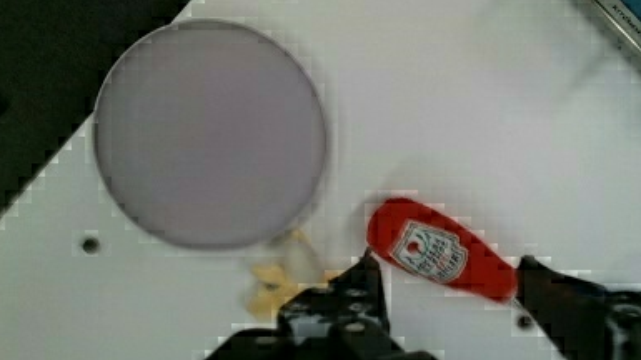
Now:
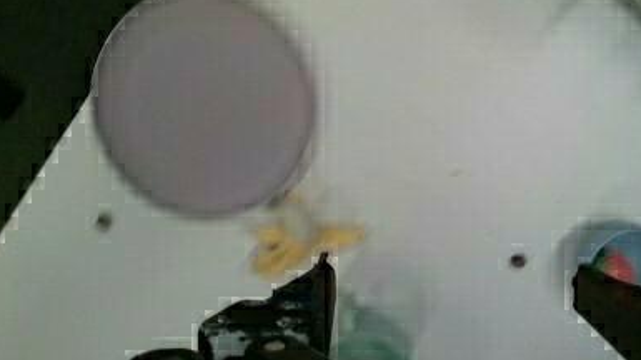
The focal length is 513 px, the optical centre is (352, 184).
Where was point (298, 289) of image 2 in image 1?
on the gripper
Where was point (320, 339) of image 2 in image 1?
on the gripper
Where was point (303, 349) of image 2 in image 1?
on the gripper
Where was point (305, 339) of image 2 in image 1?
on the gripper
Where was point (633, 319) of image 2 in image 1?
on the gripper
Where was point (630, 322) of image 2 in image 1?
on the gripper
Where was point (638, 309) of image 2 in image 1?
on the gripper
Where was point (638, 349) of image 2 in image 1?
on the gripper
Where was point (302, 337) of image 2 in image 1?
on the gripper
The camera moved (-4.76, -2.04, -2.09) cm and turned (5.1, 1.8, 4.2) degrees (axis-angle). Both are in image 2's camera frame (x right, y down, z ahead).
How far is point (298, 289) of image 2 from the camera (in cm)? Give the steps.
In image 1: it moves with the camera, so can't triangulate
Depth ≈ 13.3 cm
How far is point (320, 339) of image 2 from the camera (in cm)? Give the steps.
In image 1: it moves with the camera, so can't triangulate
Depth ≈ 11.7 cm
